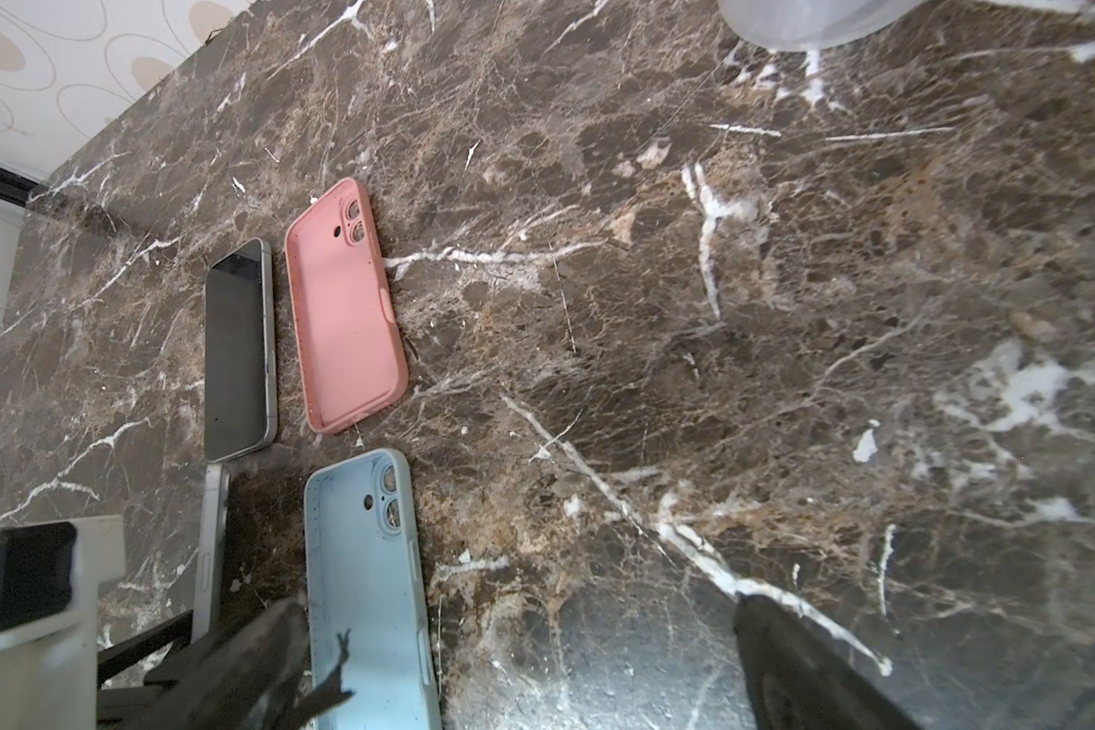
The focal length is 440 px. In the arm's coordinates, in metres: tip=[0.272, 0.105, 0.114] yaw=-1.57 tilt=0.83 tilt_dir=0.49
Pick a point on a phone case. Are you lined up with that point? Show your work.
Phone case: at (367, 599)
Spot straight below the gripper: (631, 554)
Gap right in the picture ~ -0.141 m
Gap up in the picture ~ -0.028 m
Picture right, in the arm's axes = (cos(yaw), sin(yaw)) = (cos(-1.57), sin(-1.57)) = (0.001, -1.000)
Picture up, in the arm's axes = (-sin(yaw), cos(yaw)) = (1.000, 0.001)
Move = gap right * picture right + gap up * picture up = -0.141 * (0.001, -1.000) + (-0.028) * (1.000, 0.001) = (-0.028, 0.141) m
New position = tip + move = (0.272, 0.105) + (-0.028, 0.141) = (0.244, 0.246) m
Length of the move = sqrt((-0.028)**2 + 0.141**2) = 0.144 m
Lined up (within 0.02 m)? 0.144 >= 0.02, so no
